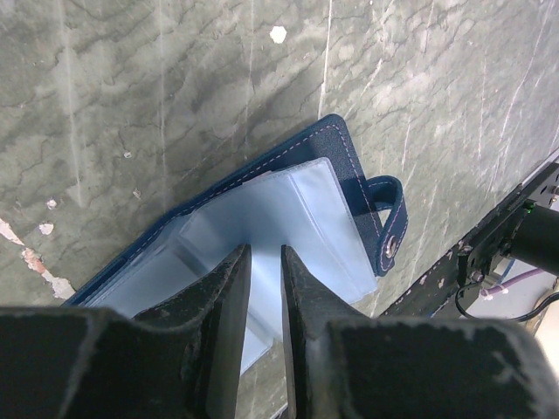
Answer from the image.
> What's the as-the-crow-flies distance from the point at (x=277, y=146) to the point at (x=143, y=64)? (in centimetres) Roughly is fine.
6 cm
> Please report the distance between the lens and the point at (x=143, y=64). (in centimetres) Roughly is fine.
11 cm
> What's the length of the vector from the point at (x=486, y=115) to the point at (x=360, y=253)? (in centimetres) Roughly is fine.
18 cm
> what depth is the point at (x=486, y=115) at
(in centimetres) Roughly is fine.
27 cm
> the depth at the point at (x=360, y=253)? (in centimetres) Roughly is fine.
17 cm
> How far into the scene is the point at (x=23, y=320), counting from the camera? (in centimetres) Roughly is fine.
3 cm
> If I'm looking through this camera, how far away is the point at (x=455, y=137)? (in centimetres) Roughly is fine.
25 cm
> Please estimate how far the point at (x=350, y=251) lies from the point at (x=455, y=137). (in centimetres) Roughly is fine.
14 cm
